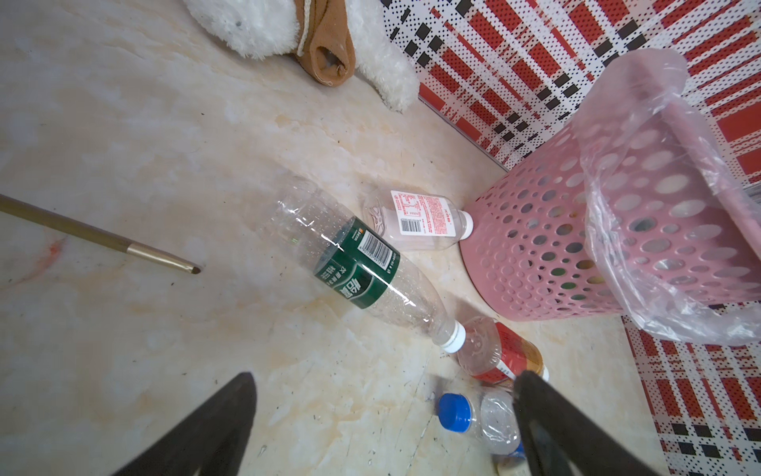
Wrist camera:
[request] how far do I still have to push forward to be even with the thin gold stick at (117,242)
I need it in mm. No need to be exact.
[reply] around 100 millimeters
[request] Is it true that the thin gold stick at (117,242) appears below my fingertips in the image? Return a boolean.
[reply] false
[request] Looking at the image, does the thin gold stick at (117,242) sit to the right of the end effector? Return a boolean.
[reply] false
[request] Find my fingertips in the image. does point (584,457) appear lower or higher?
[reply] lower
